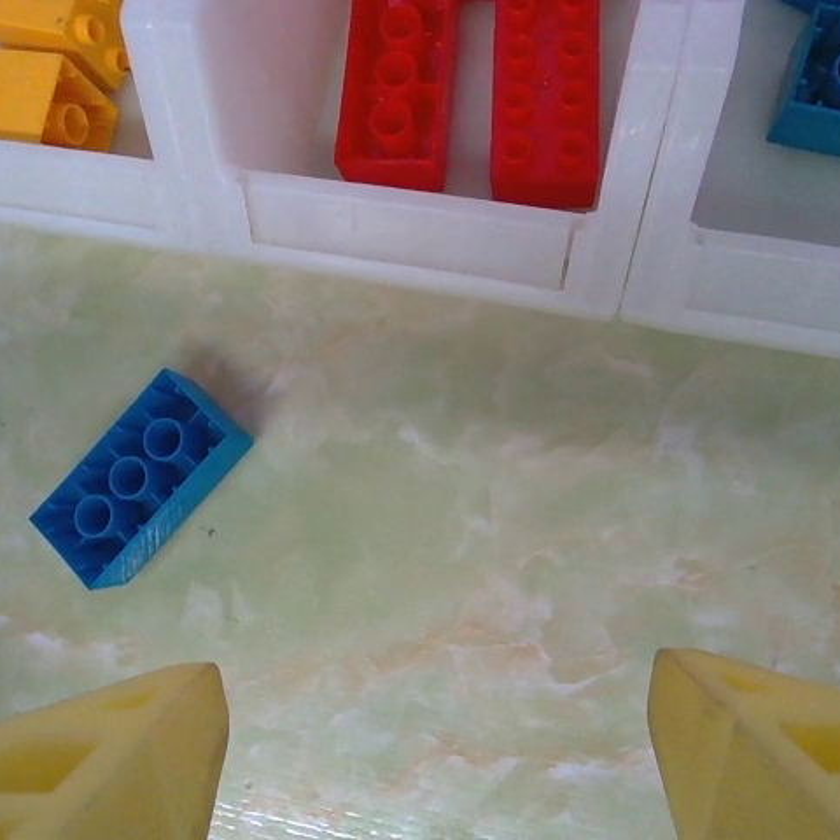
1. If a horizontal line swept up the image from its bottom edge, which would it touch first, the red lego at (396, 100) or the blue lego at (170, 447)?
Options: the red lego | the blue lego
the blue lego
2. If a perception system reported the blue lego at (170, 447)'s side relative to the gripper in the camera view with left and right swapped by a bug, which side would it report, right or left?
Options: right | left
right
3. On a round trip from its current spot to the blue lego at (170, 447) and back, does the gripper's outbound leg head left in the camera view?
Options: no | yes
yes
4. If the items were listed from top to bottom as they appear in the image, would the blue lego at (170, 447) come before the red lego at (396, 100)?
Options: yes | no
no
